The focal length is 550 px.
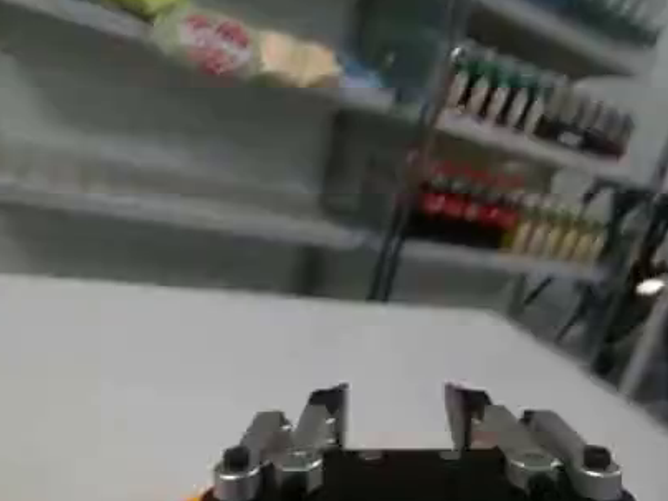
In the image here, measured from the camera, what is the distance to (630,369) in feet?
5.942

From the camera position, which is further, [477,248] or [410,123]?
[477,248]

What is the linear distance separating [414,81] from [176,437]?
3.695ft

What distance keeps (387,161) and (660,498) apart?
105.2cm

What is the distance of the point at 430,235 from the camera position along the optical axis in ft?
5.114

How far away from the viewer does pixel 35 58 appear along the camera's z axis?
53.57 inches

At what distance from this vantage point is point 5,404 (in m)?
0.375

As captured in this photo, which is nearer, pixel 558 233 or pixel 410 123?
pixel 410 123

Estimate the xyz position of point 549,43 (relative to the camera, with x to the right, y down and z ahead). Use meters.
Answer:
(0.629, -0.601, 1.563)

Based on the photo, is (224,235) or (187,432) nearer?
(187,432)

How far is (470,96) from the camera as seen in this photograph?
149.3cm

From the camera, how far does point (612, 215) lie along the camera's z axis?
2063mm

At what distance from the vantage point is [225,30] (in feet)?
3.825

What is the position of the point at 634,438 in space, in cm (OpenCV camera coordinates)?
(32.3, 20.3, 56.0)

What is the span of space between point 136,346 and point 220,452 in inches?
6.11

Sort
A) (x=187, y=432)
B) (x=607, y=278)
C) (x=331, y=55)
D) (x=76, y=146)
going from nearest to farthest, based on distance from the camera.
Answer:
(x=187, y=432), (x=331, y=55), (x=76, y=146), (x=607, y=278)

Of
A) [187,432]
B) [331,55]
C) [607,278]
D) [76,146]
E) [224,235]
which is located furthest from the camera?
[607,278]

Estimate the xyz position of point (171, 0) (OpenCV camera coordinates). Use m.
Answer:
(-0.323, -0.498, 1.122)

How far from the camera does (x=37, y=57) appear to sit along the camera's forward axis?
1361mm

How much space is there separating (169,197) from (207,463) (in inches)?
40.46

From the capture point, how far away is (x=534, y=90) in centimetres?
156.8

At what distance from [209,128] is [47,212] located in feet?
1.552

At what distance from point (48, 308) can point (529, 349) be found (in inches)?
23.20
